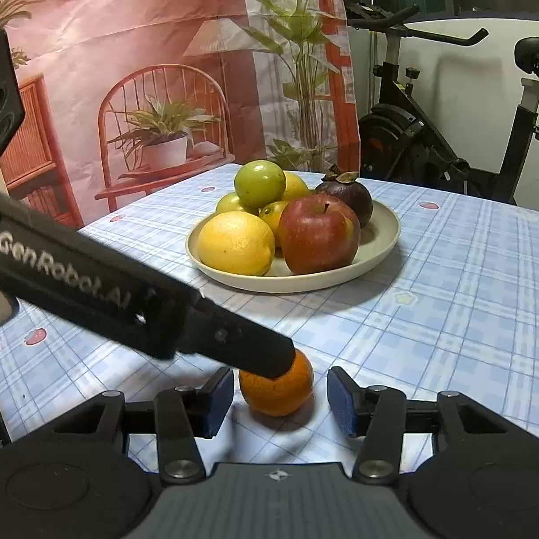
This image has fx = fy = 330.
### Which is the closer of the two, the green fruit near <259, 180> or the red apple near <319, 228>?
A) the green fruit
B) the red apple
B) the red apple

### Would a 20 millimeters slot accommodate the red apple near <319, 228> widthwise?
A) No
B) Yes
A) No

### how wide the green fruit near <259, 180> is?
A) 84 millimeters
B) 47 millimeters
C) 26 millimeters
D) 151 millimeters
B) 47 millimeters

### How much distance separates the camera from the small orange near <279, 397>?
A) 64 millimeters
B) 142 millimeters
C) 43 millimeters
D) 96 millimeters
B) 142 millimeters

